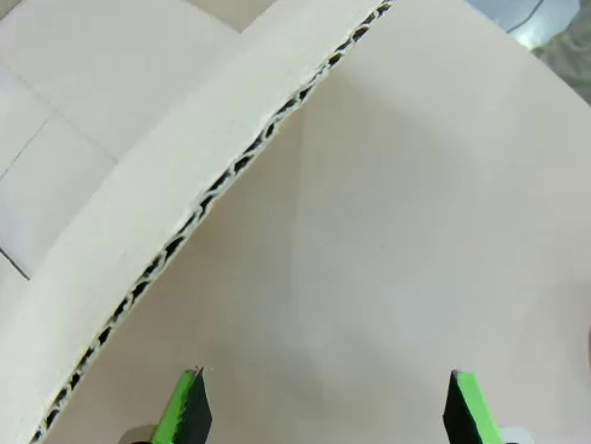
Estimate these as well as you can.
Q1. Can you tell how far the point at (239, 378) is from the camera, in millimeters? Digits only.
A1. 234

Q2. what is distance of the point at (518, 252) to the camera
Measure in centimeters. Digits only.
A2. 26.8

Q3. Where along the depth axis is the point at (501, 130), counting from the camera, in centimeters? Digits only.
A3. 28.9

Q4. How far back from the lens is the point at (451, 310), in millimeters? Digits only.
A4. 255

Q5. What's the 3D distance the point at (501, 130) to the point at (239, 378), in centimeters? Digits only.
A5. 24.5

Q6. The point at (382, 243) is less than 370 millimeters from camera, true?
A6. Yep

